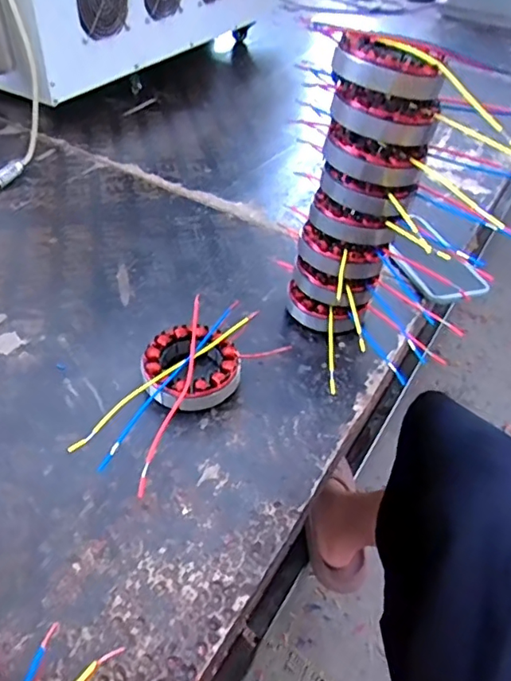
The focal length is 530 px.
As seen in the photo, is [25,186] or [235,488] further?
[25,186]

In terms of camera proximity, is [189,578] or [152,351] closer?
[189,578]

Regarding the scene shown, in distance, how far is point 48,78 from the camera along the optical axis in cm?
79.1

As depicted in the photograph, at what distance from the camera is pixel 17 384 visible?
478mm

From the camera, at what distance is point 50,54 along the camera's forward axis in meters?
0.779

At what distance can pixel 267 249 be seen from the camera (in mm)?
651

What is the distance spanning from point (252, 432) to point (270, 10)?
120.3 cm

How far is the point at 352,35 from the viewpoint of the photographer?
1.318 feet

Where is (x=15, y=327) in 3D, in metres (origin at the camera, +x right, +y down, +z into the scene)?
(-0.240, -0.013, 0.532)

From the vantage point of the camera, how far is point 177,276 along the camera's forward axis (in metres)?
0.607

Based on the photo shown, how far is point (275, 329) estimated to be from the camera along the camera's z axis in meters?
0.550

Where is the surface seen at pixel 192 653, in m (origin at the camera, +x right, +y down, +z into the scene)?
(-0.039, 0.194, 0.330)

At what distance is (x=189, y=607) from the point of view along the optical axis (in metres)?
0.349

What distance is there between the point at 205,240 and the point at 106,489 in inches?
13.79

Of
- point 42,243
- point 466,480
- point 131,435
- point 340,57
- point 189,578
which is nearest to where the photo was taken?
point 189,578

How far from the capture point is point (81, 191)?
723 mm

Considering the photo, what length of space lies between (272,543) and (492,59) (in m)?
1.462

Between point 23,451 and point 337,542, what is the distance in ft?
1.525

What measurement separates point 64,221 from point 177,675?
533 millimetres

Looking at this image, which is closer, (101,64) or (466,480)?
(466,480)

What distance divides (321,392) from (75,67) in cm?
67.2

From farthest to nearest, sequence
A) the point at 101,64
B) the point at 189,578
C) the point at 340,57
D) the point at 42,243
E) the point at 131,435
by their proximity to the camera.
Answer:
the point at 101,64 > the point at 42,243 > the point at 131,435 > the point at 340,57 > the point at 189,578

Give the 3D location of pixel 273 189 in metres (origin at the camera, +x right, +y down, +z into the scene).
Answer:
(0.026, -0.217, 0.767)
